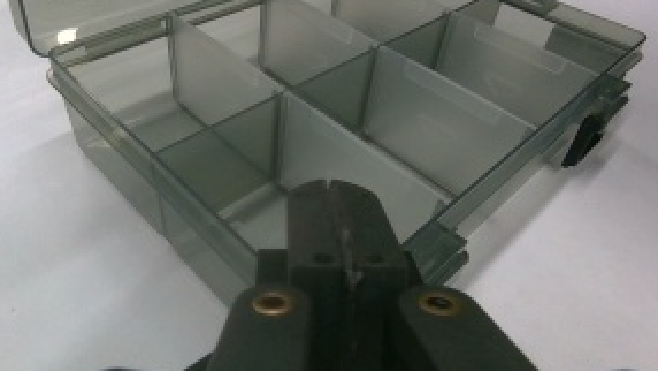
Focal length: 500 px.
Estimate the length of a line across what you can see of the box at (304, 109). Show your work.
True size ≈ 19.7 cm
Edge pixels: (67, 109), (617, 109)
Size in pixels = 617 − 67 = 550 px
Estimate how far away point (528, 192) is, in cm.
19.5
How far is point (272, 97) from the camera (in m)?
0.156
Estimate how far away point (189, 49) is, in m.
0.187
